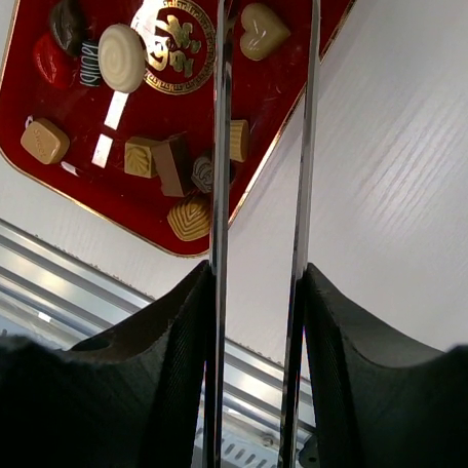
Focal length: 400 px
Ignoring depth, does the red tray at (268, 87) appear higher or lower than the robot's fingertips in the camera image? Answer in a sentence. In the camera image, the red tray at (268, 87) appears higher than the robot's fingertips.
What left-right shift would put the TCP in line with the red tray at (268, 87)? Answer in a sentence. The left/right gap between the gripper fingers and the red tray measures 0.5 centimetres to the right.
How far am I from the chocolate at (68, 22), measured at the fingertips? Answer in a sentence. The gap between the jaw tips and the chocolate at (68, 22) is about 19.2 centimetres.
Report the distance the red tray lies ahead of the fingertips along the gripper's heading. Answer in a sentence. The along-axis distance from the fingertips to the red tray works out to 13.2 centimetres.
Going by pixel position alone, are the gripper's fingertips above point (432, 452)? Yes.
